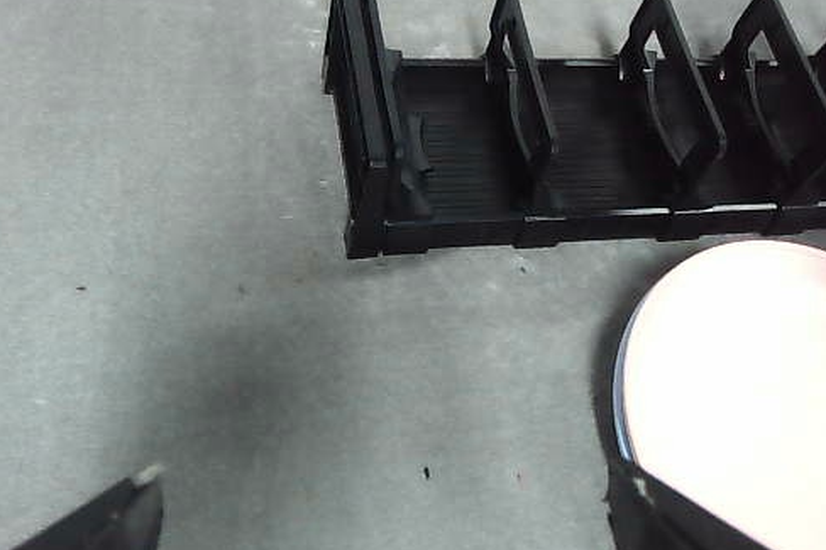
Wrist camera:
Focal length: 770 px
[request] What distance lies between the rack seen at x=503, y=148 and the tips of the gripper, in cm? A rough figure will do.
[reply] around 33 cm
